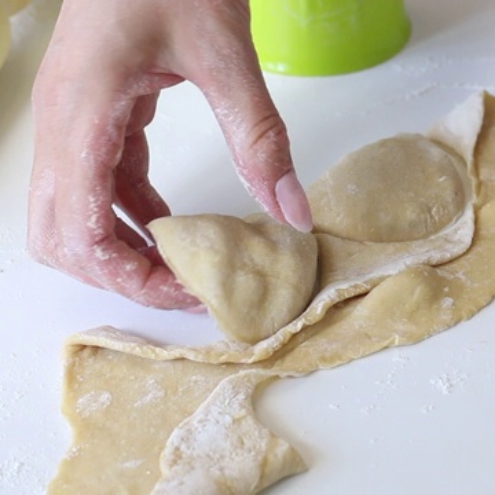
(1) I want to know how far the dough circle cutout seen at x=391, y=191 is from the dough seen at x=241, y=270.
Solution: Measured point to point, the dough circle cutout seen at x=391, y=191 and the dough seen at x=241, y=270 are 7.6 cm apart.
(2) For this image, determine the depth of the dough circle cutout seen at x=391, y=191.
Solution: From the lens, the dough circle cutout seen at x=391, y=191 is about 62.1 cm away.
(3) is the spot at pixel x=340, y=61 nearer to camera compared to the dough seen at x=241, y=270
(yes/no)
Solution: No
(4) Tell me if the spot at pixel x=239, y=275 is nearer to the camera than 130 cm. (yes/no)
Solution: Yes
